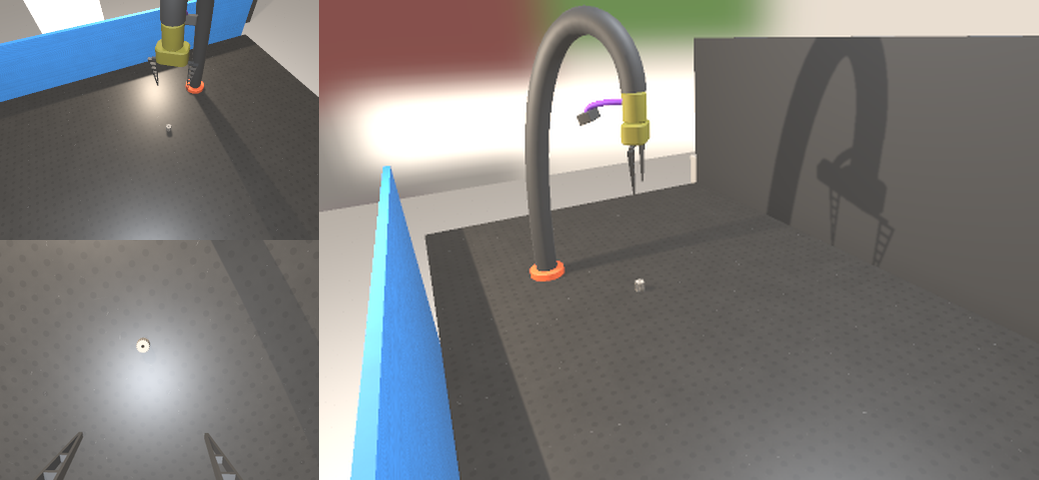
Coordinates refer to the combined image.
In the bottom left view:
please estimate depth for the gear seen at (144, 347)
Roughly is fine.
Around 0.40 m.
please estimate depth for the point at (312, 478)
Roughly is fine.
Around 0.52 m.
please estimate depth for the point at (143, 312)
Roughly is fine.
Around 0.41 m.
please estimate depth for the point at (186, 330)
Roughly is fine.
Around 0.42 m.
